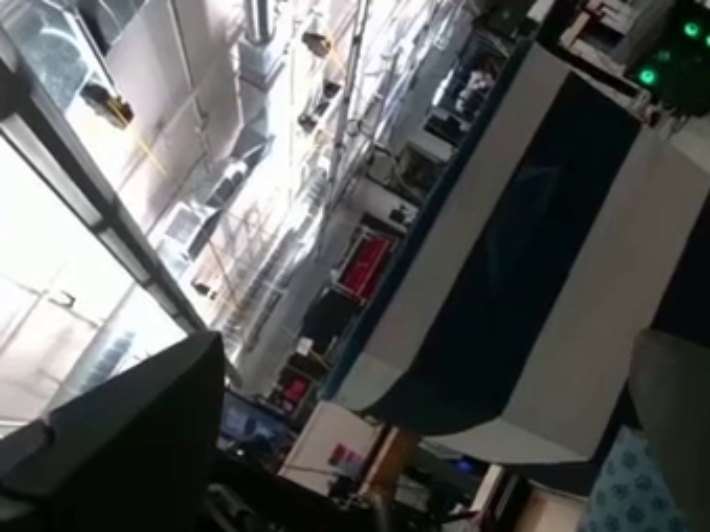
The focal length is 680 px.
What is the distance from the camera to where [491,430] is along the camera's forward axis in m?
0.456

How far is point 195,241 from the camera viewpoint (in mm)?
5505

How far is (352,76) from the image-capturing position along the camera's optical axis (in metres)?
5.438

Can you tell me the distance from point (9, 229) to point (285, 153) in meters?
2.411

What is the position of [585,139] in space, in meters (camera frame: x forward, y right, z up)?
(0.459, 0.157, 0.087)

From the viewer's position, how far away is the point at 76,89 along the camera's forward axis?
10.044ft

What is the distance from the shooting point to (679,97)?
3.350 meters

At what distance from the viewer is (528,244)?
437 mm

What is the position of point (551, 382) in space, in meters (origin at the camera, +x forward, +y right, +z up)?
(0.428, 0.124, -0.073)

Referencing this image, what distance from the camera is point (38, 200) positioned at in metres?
3.781

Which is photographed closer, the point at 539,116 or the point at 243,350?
the point at 539,116

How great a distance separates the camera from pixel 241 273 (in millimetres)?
5680

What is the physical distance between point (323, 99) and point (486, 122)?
5227 millimetres

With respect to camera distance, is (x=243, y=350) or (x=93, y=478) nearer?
(x=93, y=478)

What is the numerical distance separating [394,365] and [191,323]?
513.4cm

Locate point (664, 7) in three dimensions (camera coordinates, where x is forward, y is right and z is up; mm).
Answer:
(3145, 1471, 1229)

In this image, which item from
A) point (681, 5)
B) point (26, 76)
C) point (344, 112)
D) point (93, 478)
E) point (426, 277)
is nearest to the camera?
point (93, 478)

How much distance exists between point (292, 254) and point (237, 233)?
494mm

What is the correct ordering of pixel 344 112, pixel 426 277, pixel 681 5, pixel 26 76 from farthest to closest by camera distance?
pixel 344 112, pixel 681 5, pixel 26 76, pixel 426 277

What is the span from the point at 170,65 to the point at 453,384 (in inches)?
167.36

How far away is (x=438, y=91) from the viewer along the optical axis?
5.364m

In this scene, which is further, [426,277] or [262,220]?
[262,220]

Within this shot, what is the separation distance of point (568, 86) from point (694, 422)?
41.5 centimetres
